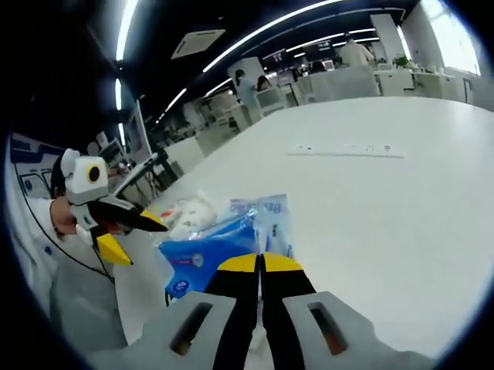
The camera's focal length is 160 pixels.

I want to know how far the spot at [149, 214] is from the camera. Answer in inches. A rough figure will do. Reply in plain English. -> In this image, the depth of the spot at [149, 214] is roughly 8 inches.
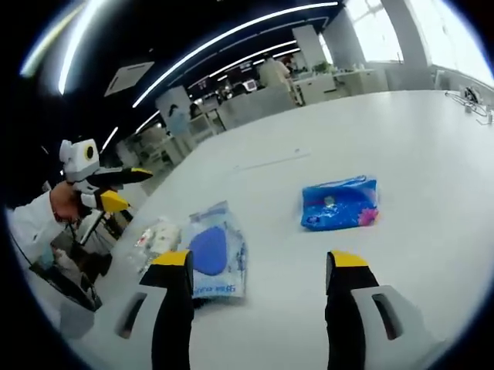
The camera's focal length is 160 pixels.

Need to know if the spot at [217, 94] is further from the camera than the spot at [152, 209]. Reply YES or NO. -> YES.
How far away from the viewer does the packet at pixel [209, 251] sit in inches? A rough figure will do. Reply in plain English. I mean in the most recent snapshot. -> The range from the camera to the packet at pixel [209, 251] is 10 inches.
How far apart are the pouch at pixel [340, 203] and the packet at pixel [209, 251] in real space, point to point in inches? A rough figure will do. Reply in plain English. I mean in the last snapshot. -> A straight line from the pouch at pixel [340, 203] to the packet at pixel [209, 251] would be 9 inches long.
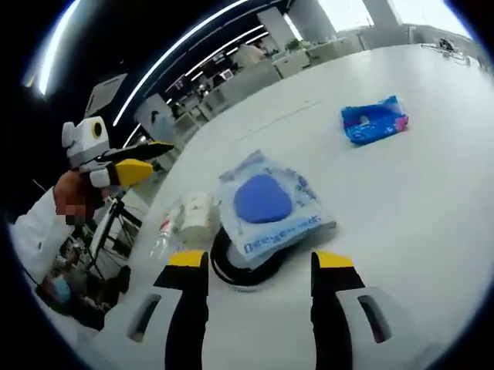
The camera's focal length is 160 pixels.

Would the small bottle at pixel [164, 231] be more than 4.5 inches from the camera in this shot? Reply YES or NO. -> YES.
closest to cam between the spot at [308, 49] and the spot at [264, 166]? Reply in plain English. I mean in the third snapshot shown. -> The spot at [308, 49] and the spot at [264, 166] differ in depth, and the closer of them is the spot at [264, 166].
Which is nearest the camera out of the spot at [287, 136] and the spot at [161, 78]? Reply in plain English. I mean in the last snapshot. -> Weighing the spot at [287, 136] against the spot at [161, 78] for camera distance, the nearer is the spot at [287, 136].
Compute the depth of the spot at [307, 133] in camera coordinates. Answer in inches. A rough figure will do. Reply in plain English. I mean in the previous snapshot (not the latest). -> The spot at [307, 133] is at a depth of 21 inches.
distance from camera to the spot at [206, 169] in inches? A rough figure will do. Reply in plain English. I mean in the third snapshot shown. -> Relative to the camera, the spot at [206, 169] sits at a depth of 19 inches.
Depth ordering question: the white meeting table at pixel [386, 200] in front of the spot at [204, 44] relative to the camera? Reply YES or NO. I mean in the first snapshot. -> YES.
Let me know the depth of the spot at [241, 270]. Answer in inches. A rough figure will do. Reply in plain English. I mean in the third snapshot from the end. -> Seen from the camera, the spot at [241, 270] lies at a depth of 3 inches.
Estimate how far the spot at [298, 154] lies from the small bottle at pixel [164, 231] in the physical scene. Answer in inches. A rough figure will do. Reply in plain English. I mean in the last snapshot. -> Measured in 3D, the distance from the small bottle at pixel [164, 231] to the spot at [298, 154] is 12 inches.
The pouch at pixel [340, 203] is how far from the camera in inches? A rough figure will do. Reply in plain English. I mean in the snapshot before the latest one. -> The range from the camera to the pouch at pixel [340, 203] is 10 inches.
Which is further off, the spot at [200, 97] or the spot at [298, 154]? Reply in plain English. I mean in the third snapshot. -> Given the spot at [200, 97] and the spot at [298, 154], the farther one from the lens is the spot at [200, 97].
